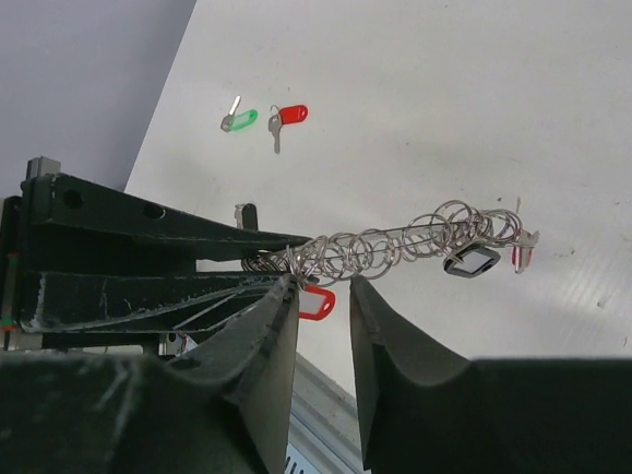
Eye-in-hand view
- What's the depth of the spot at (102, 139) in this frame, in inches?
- Approx. 29.4 in.
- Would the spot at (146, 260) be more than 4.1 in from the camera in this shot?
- Yes.
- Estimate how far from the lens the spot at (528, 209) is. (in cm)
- Approx. 34.9 cm.
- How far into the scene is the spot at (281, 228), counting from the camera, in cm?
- Approx. 51.5 cm.
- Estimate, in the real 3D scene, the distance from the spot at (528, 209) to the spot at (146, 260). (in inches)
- Approx. 11.8 in.
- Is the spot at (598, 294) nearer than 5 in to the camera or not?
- No.
